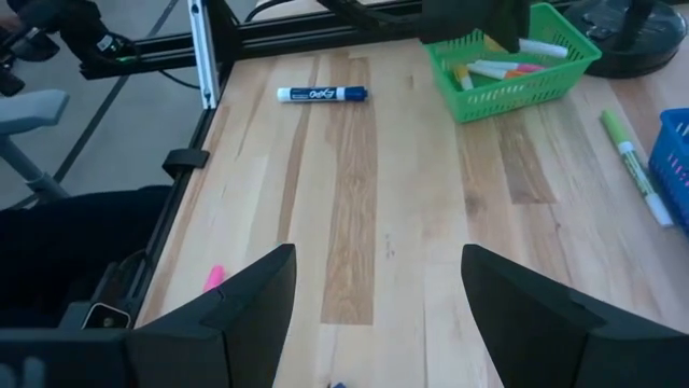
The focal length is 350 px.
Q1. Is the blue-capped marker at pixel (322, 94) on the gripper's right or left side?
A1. Left

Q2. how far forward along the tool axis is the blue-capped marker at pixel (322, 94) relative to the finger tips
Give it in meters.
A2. 0.369 meters

